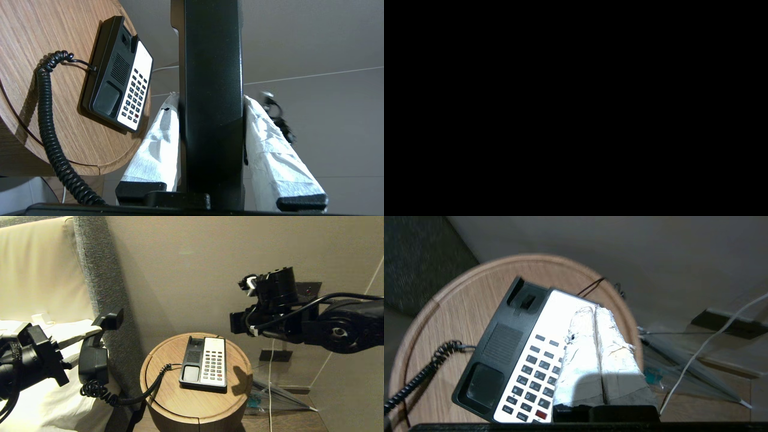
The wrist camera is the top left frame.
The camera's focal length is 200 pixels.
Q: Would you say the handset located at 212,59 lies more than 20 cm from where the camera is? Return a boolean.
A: false
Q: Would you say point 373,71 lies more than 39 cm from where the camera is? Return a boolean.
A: true
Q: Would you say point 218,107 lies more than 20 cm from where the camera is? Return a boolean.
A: false
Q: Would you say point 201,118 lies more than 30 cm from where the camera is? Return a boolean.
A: false
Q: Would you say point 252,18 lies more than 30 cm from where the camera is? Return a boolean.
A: true
